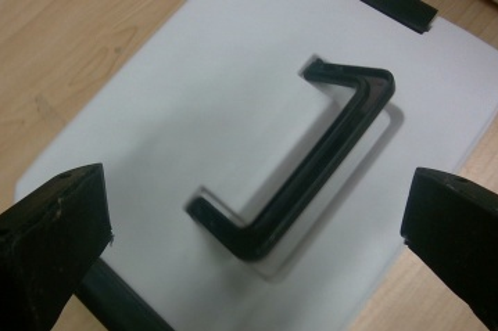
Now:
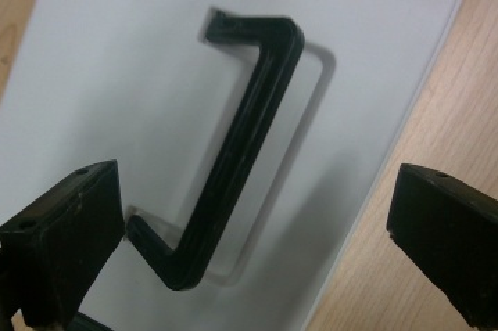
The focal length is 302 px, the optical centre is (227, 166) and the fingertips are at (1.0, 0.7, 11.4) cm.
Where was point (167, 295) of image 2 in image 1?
[216, 274]
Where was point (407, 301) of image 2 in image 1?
out of view
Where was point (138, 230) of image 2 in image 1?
[205, 209]
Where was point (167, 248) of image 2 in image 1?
[235, 226]
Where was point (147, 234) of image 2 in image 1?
[214, 214]
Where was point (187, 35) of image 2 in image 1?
[290, 69]
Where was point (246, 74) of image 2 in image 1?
[329, 109]
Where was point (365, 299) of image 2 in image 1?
out of view
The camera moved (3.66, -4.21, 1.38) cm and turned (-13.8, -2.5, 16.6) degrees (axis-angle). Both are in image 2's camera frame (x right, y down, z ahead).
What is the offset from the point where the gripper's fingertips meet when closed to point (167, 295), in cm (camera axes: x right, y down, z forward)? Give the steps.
In image 1: (216, 274)
Lens distortion: small
With the camera's turn undone = (216, 274) rotated by (13.8, 2.5, -16.6) degrees = (249, 195)
Parallax in y = 195 − 295 = -100 px
Pixels from centre = 195 − 166 = 29 px
Depth = (focal length × move down − pixels from centre × move ahead) / parallax = (302 × (-4.21) − 29 × 1.38) / (-100) = (-1271.42 − 40.02) / (-100) = -1311.44 / (-100) = 13.1 cm
Right of the camera = (x − centre x) × depth / focal length = (167 − 227) × 13.1 / 302 = -2.6 cm
Down from the camera = (y − centre y) × depth / focal length = (295 − 166) × 13.1 / 302 = 5.6 cm
Offset = (right, down, depth) − fingertips = (-2.6, 5.6, 13.1) − (1.0, 0.7, 11.4) = (-3.6, 4.9, 1.7) cm
Would the fingertips close on that exact spot? no
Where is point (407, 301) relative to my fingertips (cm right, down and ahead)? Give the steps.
In image 1: out of view, so can't triangulate
Depth by eye ≈ 14.8 cm
Right of the camera = (x − centre x) × depth / focal length = (407 − 227) × 14.8 / 302 = 8.8 cm
Down from the camera = (y − centre y) × depth / focal length = (301 − 166) × 14.8 / 302 = 6.6 cm
Offset = (right, down, depth) − fingertips = (8.8, 6.6, 14.8) − (1.0, 0.7, 11.4) = (7.8, 5.9, 3.4) cm
Would the fingertips close on that exact spot? no
